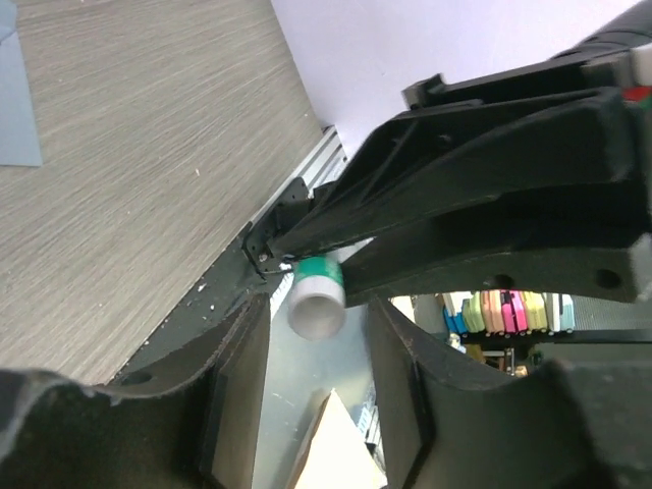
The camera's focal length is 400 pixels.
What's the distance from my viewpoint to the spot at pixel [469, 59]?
67.4 centimeters

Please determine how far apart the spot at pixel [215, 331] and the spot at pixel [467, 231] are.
10.4 centimeters

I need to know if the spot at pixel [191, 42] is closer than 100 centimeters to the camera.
Yes

